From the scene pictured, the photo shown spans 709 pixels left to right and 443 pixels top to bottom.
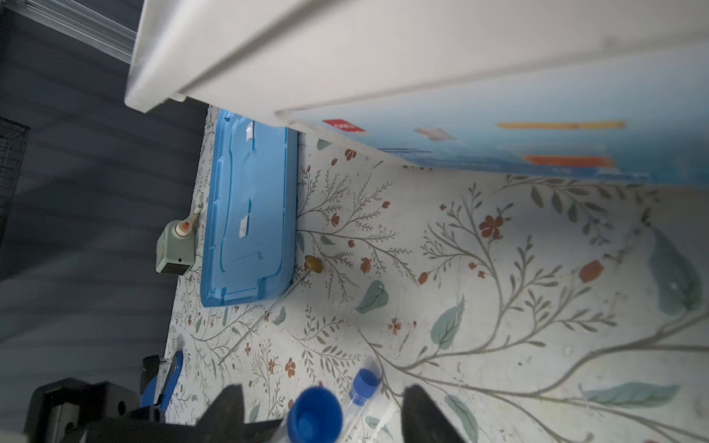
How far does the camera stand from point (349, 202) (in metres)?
0.270

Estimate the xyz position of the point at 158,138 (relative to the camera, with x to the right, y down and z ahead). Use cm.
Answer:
(-43.4, -17.1, 63.8)

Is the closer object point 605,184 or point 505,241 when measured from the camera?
point 605,184

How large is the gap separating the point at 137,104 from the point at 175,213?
619 millimetres

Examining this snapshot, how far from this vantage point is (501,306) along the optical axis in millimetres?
170

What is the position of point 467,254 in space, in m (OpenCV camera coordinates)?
(0.065, 0.018, 0.187)

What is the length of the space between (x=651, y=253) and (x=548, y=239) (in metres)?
0.035

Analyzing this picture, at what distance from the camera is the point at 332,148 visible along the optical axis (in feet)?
0.993

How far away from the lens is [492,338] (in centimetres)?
17.0

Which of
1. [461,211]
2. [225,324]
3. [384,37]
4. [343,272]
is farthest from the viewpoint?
[225,324]

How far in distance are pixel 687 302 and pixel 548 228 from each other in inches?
2.01

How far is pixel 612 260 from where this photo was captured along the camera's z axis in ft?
0.468

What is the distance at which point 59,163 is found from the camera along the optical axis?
1.706 feet

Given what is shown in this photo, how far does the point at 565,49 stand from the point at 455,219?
151mm

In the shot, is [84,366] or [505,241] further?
[84,366]

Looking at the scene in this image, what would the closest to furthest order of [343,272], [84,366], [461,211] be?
[461,211], [343,272], [84,366]

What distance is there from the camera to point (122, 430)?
4.49 inches

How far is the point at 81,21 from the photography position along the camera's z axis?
531 millimetres

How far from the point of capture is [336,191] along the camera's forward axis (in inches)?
11.26

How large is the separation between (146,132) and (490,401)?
74.0 cm

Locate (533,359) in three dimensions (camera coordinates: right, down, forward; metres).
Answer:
(0.084, 0.062, 0.155)

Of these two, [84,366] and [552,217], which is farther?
[84,366]
